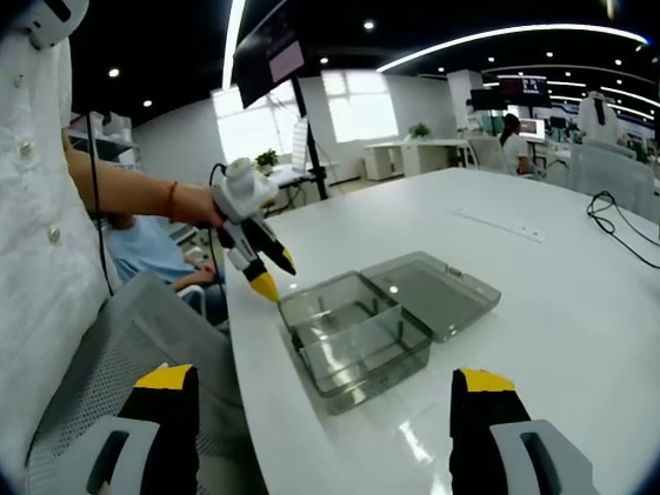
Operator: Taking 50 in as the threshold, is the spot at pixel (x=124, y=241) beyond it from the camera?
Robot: No
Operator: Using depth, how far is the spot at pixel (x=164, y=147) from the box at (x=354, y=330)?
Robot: 5499 mm
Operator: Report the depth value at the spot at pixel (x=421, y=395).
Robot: 193 mm
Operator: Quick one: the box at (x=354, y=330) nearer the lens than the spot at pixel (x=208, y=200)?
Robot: Yes
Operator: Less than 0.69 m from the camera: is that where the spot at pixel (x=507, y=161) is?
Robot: No
